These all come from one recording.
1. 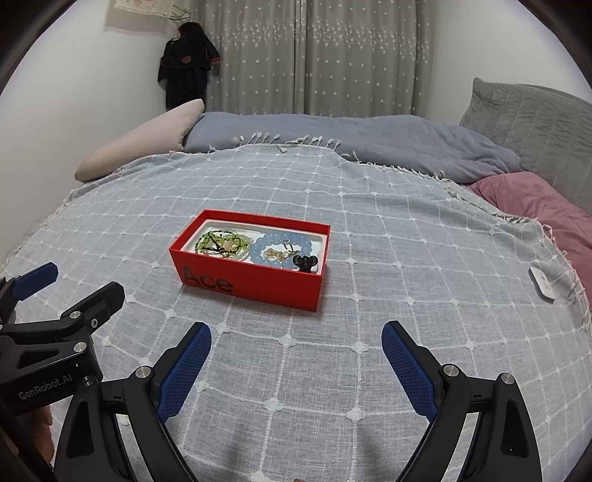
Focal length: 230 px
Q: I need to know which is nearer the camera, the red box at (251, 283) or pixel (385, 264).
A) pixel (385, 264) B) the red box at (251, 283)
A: B)
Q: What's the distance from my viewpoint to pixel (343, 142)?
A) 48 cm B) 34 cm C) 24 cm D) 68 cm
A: D)
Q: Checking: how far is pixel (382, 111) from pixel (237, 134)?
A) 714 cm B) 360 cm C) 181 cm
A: C)
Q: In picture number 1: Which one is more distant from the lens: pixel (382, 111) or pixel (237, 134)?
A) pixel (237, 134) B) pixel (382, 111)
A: B)
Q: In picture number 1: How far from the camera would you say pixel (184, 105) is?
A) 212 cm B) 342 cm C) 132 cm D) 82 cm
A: D)
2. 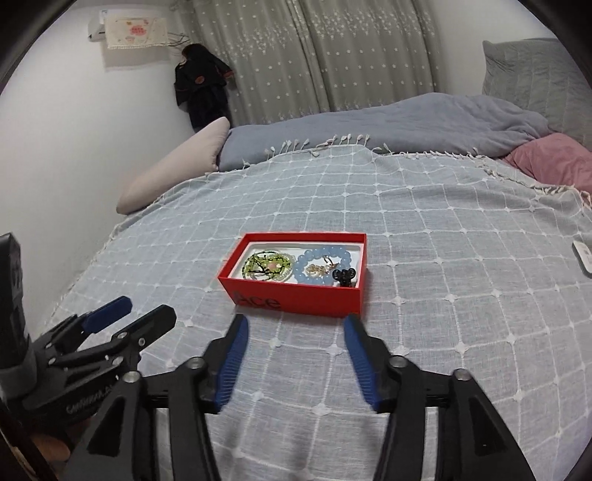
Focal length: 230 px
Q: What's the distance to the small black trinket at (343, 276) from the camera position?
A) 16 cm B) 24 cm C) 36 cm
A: B)
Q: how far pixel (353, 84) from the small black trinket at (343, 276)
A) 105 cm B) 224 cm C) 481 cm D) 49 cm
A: B)
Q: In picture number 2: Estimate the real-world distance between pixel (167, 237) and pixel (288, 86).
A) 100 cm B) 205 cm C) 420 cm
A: B)
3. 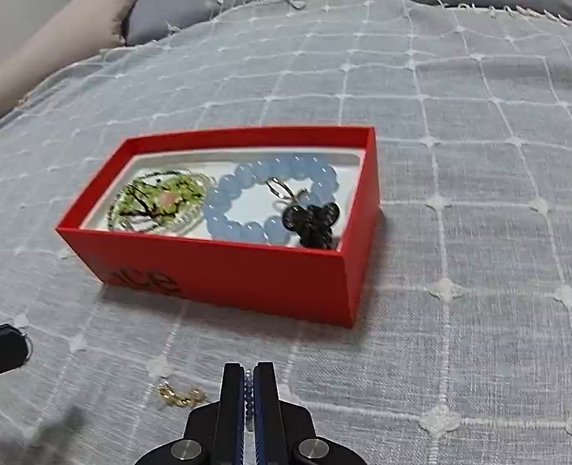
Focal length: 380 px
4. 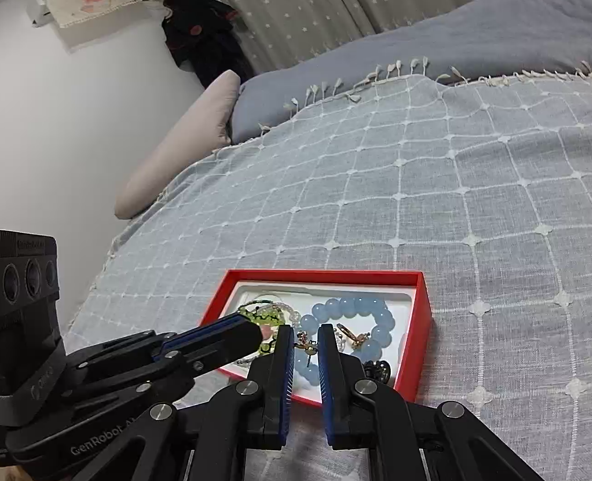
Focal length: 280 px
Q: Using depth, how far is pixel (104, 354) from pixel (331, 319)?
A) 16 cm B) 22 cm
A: A)
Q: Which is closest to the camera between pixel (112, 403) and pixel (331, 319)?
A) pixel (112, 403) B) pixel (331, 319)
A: A)
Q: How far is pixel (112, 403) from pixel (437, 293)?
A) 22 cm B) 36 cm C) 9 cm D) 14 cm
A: A)
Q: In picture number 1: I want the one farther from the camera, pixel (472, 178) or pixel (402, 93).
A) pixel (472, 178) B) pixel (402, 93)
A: B)
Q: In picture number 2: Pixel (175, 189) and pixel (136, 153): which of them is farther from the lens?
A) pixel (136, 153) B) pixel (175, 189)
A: A)
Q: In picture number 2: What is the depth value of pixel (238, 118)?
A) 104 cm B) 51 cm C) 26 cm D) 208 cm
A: D)
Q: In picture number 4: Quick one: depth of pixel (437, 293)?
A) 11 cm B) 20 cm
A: B)
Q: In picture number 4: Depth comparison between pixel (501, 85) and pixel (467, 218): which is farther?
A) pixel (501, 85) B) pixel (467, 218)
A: A)
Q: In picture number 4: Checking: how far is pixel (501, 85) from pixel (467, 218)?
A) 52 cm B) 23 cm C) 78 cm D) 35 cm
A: D)
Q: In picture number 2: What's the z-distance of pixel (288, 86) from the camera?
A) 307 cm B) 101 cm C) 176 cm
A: C)
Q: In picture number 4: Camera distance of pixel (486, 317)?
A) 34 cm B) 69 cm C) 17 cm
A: C)
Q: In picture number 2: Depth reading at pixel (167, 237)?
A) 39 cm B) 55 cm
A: B)
